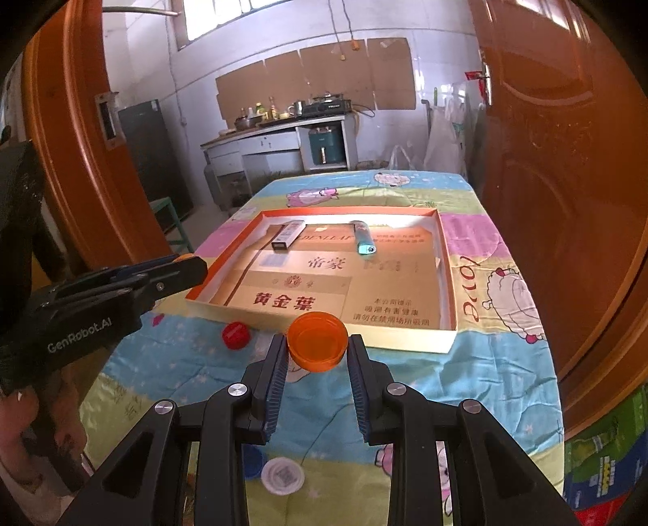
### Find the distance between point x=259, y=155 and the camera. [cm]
190.4 centimeters

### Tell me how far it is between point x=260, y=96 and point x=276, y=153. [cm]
60.7 centimeters

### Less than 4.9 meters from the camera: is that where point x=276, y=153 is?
yes

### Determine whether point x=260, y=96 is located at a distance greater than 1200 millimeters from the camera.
yes

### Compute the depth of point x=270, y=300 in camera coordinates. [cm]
29.3 centimeters

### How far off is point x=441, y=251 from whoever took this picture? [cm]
28.4 centimeters

